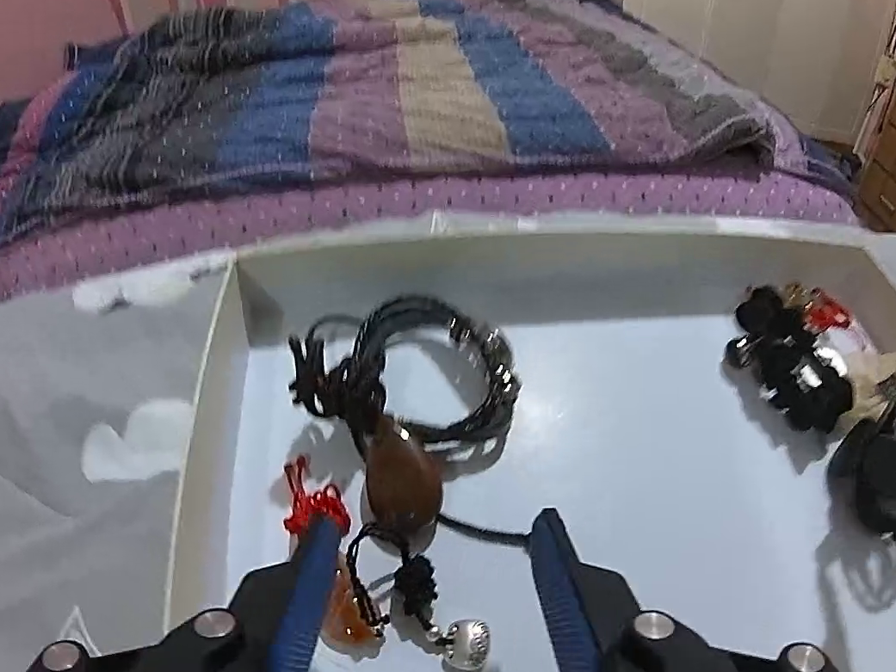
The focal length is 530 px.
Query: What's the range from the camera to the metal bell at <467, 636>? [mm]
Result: around 148mm
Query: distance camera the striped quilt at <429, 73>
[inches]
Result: around 38.4in
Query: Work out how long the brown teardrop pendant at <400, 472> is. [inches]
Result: around 1.3in
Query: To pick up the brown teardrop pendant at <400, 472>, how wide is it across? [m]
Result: around 0.024m
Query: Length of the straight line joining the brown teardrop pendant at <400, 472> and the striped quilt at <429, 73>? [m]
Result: around 1.068m
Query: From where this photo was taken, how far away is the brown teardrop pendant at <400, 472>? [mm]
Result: around 168mm
